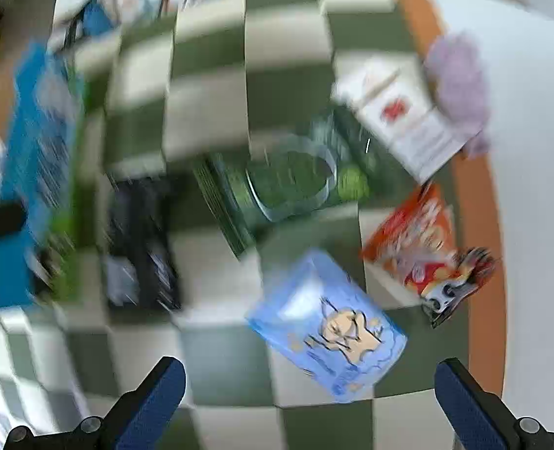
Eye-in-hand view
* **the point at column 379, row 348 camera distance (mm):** 180
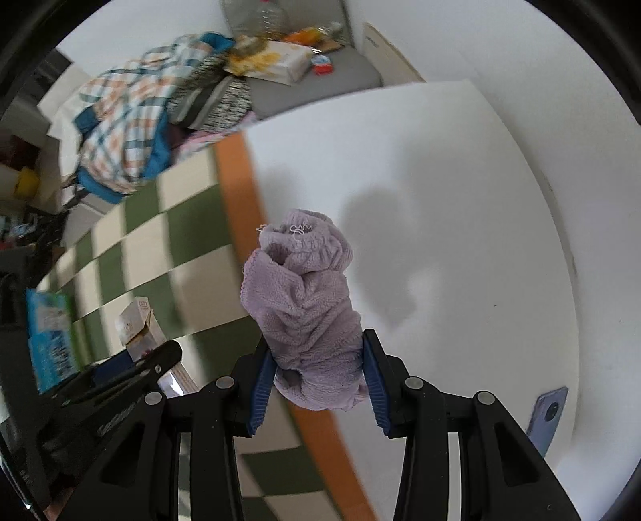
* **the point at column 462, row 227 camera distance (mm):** 215
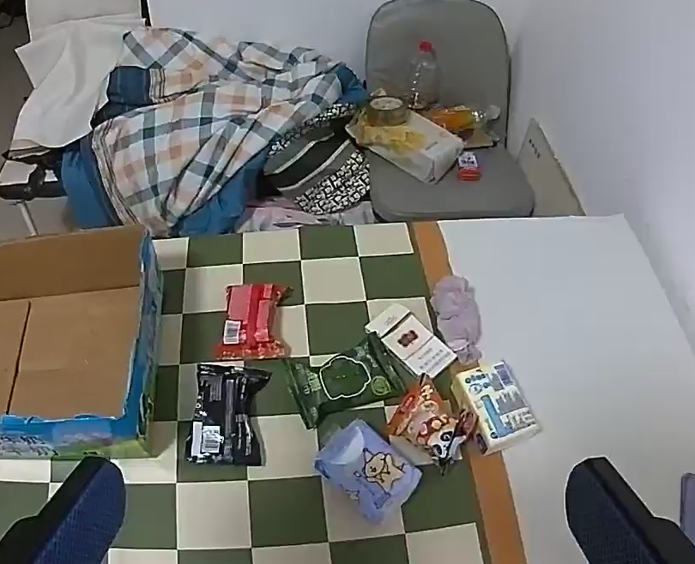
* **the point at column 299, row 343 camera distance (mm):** 627
